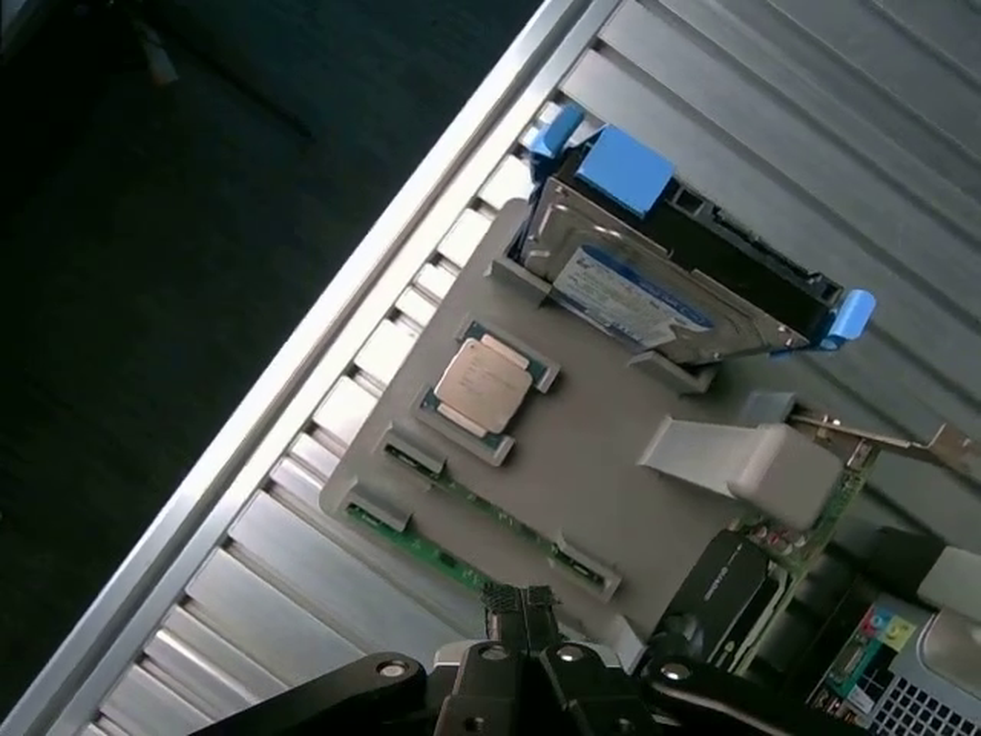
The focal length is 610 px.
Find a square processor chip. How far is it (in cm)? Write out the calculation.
Position in the image: (483, 382)
Edge pixels: (459, 424), (503, 354)
Size in pixels = √((503 − 459)² + (424 − 354)²) = 83 px
Physical size ≈ 4.4 cm
Depth = focal length × physical size ÷ size in pixels = 610 × 4.4 ÷ 83 = 32.3 cm
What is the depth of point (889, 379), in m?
0.356
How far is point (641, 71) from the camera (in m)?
0.358
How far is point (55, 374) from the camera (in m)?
1.178
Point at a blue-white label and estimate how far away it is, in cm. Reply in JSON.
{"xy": [636, 292], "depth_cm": 24.2}
